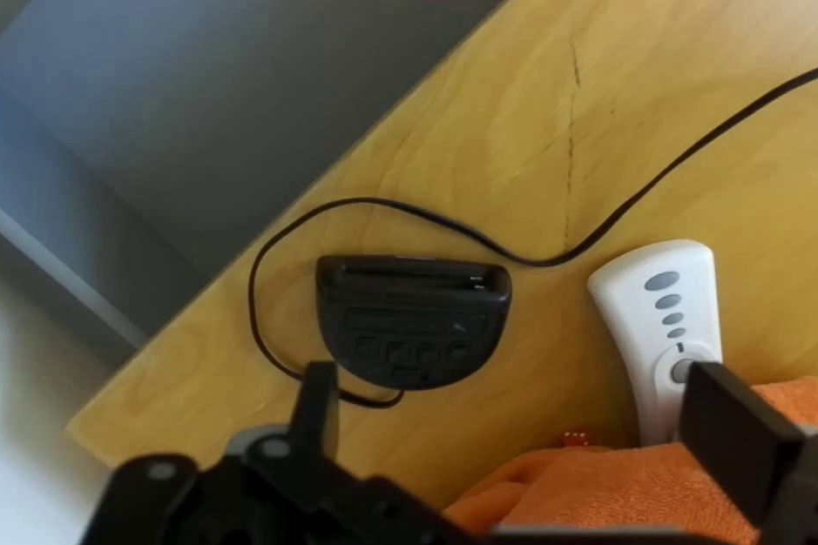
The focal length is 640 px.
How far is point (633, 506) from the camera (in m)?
0.28
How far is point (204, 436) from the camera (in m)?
0.37
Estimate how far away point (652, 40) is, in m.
0.31
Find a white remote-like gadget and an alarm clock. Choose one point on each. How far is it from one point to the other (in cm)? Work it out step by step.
White remote-like gadget: pixel (658, 306), depth: about 32.4 cm
Alarm clock: pixel (414, 317), depth: about 31.1 cm
Gap in the image plane: about 12.4 cm
Depth gap = 32.4 - 31.1 = 1.3 cm
Distance = sqrt(gap in the image plane^2 + depth gap^2) = sqrt(12.4^2 + 1.3^2) = 12.5 cm
